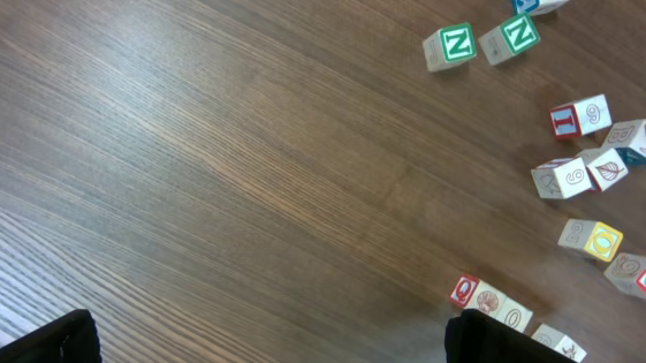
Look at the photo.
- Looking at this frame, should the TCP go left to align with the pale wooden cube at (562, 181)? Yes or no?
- no
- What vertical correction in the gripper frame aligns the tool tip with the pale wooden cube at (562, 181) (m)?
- 0.062 m down
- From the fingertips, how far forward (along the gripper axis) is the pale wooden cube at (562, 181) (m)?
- 0.236 m
